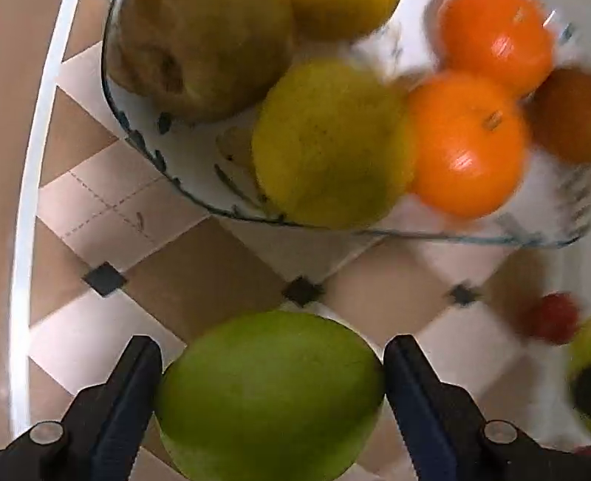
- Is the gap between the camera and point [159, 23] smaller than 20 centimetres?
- yes
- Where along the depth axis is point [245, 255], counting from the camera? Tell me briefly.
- Point [245, 255] is at a depth of 19.3 centimetres.
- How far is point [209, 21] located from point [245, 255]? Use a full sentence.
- A string stretched from point [209, 21] to point [245, 255] would measure 9.9 centimetres.
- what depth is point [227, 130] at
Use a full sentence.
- The distance between the camera and point [227, 130] comes out to 18.7 centimetres.
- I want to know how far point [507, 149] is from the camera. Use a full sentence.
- Seen from the camera, point [507, 149] lies at a depth of 16.6 centimetres.
